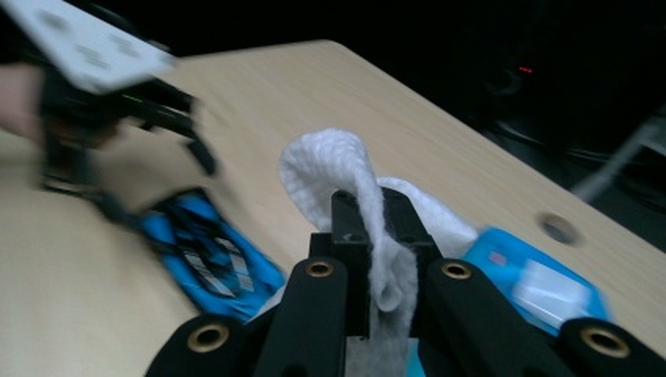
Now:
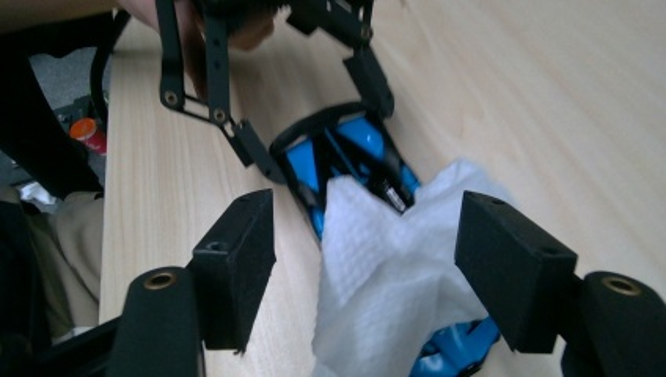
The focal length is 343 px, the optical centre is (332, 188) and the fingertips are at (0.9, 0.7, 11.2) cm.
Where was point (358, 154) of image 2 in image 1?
[196, 217]
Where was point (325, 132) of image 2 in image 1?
[170, 207]
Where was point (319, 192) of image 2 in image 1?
[170, 242]
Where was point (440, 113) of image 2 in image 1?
[250, 193]
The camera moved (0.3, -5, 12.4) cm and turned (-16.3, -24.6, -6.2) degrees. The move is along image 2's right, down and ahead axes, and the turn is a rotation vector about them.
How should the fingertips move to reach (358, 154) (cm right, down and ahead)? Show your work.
Match in image 1: (196, 217)
Lens distortion: small
Without the rotation = (196, 217) rotated by (16.3, 24.6, 6.2) degrees = (352, 112)
Parallax in y = 112 - 154 = -42 px
Pixels from centre = 112 - 188 = -76 px
Depth = (focal length · move down - pixels from centre · move ahead) / parallax = (343 · (-5) - (-76) · 12.4) / (-42) = (-1715 - (-942.4)) / (-42) = -772.6 / (-42) = 18.4 cm
Right of the camera = (x - centre x) · depth / focal length = (358 - 332) · 18.4 / 343 = 1.4 cm
Down from the camera = (y - centre y) · depth / focal length = (154 - 188) · 18.4 / 343 = -1.8 cm
From the fingertips = (right, down, depth) - fingertips = (1.4, -1.8, 18.4) - (0.9, 0.7, 11.2) = (0.5, -2.5, 7.2) cm
Between the fingers? no
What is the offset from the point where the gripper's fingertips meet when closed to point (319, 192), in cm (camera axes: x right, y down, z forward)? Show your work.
Match in image 1: (170, 242)
Lens distortion: small
Without the rotation = (170, 242) rotated by (16.3, 24.6, 6.2) degrees = (329, 133)
Parallax in y = 133 - 192 = -59 px
Pixels from centre = 133 - 188 = -55 px
Depth = (focal length · move down - pixels from centre · move ahead) / parallax = (343 · (-5) - (-55) · 12.4) / (-59) = (-1715 - (-682)) / (-59) = -1033 / (-59) = 17.5 cm
Right of the camera = (x - centre x) · depth / focal length = (319 - 332) · 17.5 / 343 = -0.7 cm
Down from the camera = (y - centre y) · depth / focal length = (192 - 188) · 17.5 / 343 = 0.2 cm
From the fingertips = (right, down, depth) - fingertips = (-0.7, 0.2, 17.5) - (0.9, 0.7, 11.2) = (-1.6, -0.5, 6.3) cm
Between the fingers? no
